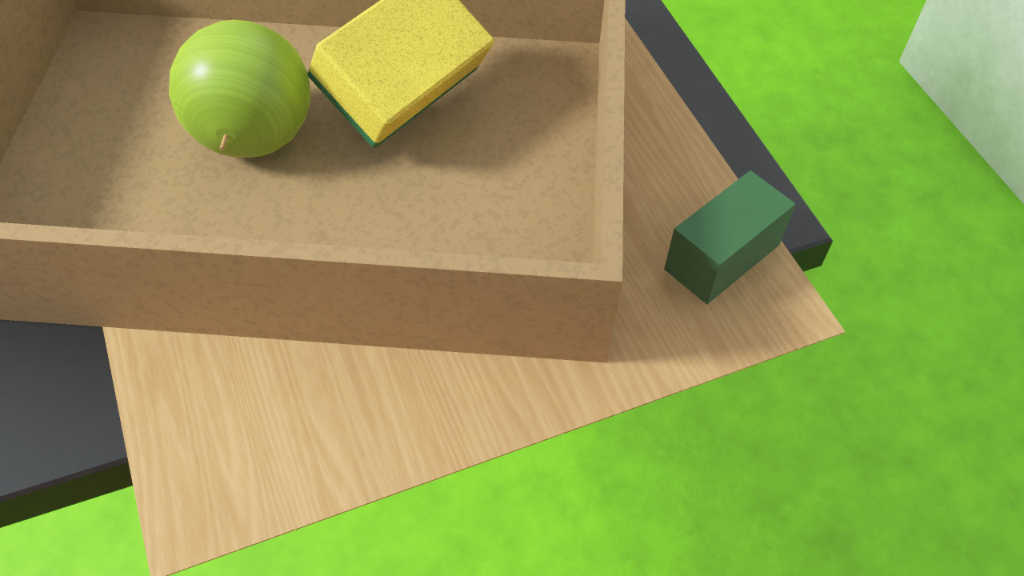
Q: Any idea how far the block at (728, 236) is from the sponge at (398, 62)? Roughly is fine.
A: 211 millimetres
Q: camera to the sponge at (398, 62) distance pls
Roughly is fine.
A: 560 millimetres
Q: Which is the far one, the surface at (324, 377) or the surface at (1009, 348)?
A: the surface at (1009, 348)
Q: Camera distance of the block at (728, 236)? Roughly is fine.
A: 526 millimetres
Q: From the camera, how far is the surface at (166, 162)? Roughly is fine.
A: 596 millimetres
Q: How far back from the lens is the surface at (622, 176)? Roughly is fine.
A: 500 millimetres
